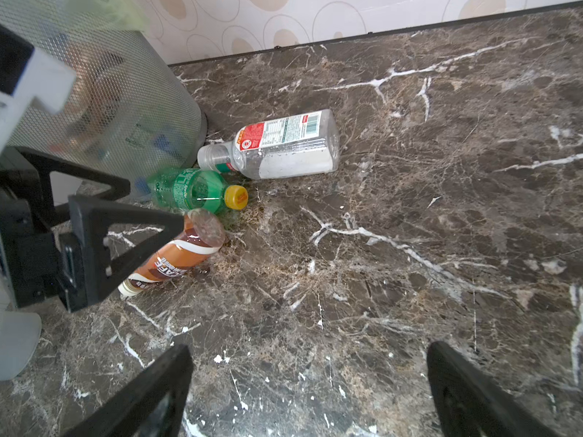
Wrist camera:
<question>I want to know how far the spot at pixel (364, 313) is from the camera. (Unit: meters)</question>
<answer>0.246</answer>
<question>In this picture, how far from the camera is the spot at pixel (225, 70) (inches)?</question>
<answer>20.5</answer>
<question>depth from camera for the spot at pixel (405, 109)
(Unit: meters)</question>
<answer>0.314</answer>
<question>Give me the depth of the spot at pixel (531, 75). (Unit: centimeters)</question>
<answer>26.4</answer>
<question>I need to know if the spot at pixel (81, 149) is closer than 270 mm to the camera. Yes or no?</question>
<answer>no</answer>
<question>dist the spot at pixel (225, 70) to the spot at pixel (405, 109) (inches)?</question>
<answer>15.3</answer>
